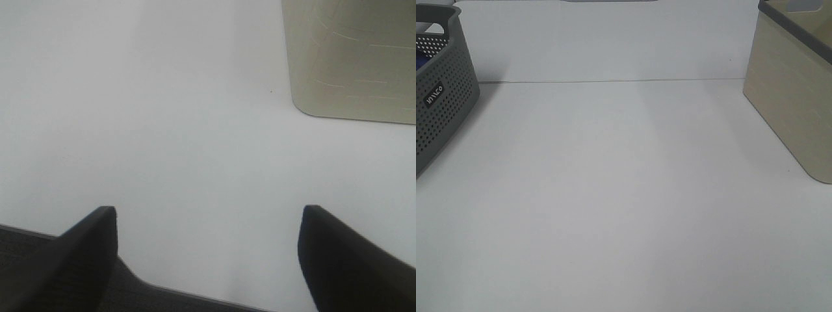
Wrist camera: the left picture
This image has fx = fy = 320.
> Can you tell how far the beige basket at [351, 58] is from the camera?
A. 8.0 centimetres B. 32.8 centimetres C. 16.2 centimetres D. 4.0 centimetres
B. 32.8 centimetres
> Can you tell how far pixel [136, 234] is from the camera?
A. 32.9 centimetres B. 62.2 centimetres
A. 32.9 centimetres
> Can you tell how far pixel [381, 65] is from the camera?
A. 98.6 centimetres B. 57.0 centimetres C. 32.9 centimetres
C. 32.9 centimetres
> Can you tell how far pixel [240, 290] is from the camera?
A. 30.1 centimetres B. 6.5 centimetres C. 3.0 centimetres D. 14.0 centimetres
A. 30.1 centimetres
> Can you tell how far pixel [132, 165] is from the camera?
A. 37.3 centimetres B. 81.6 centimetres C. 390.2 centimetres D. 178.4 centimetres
A. 37.3 centimetres
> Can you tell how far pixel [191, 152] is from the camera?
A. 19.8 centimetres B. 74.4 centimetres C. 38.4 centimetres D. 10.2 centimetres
C. 38.4 centimetres
